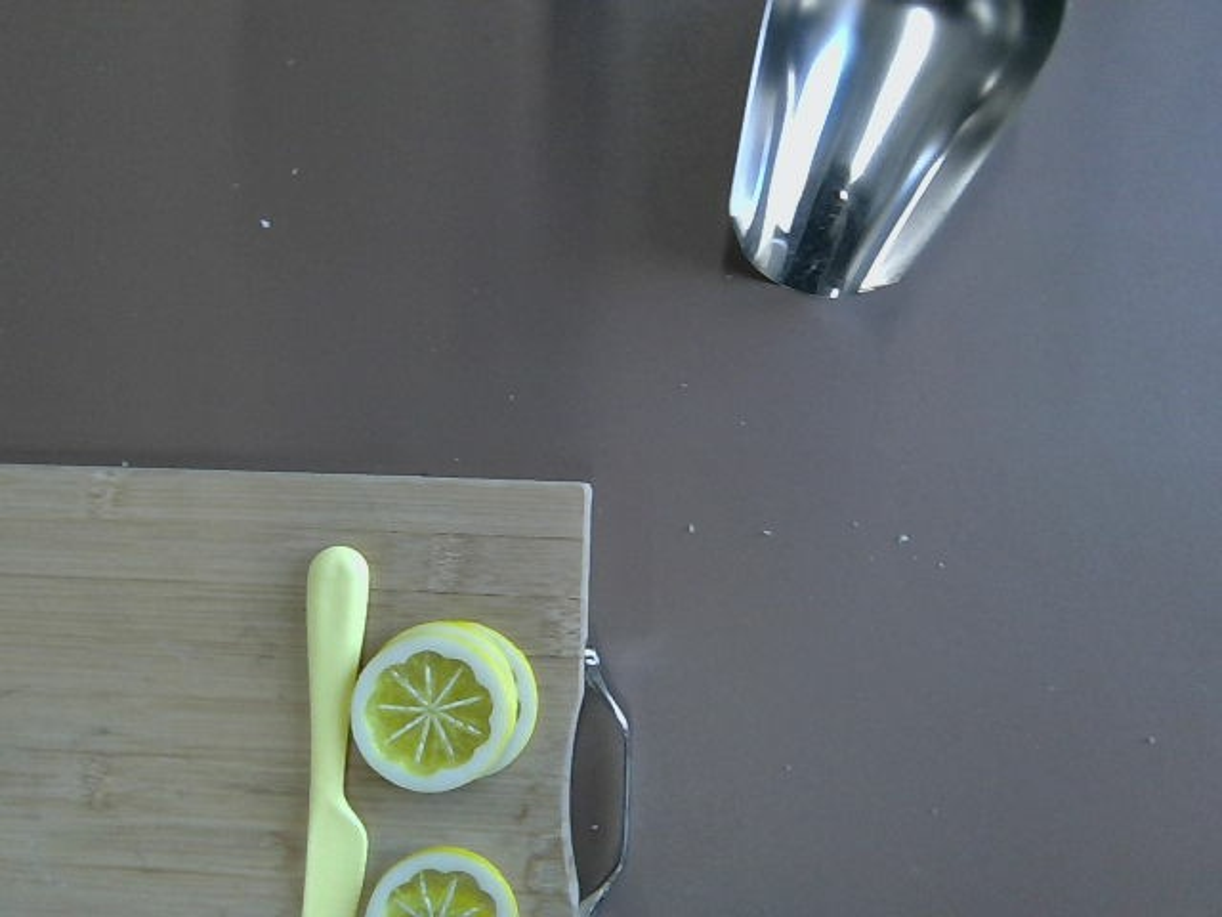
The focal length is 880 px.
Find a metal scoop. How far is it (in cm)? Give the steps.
Position in the image: (881, 100)
Edges: (744, 114), (985, 155)
Apparent span = sqrt((985 - 744)**2 + (155 - 114)**2) = 244 px
True span ~ 8.5 cm
Depth = focal length * true span / apparent span = 880 * 8.5 / 244 = 30.7 cm
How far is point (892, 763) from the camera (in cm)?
34.3
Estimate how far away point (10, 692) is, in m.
0.340
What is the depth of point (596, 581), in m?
0.346
